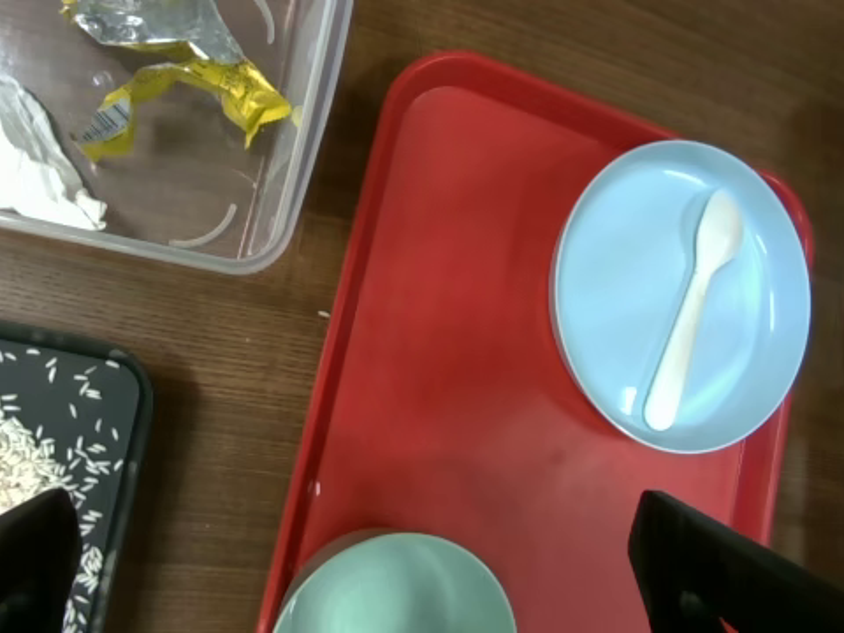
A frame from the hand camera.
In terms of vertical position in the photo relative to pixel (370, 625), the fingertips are further up.
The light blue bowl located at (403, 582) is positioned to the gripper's right.
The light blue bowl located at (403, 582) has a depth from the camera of 29.5 centimeters.
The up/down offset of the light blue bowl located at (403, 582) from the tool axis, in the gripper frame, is 18.1 centimeters down.
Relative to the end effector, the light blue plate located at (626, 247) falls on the right.
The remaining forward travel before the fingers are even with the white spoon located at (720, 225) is 27.5 centimeters.
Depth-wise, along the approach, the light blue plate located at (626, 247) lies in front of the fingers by 25.9 centimeters.
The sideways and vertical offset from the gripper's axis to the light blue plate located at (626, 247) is 16.2 centimeters right and 4.1 centimeters down.
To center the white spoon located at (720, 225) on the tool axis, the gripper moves 22.7 centimeters right and 3.2 centimeters down.
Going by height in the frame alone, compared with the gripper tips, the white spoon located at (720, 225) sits higher.
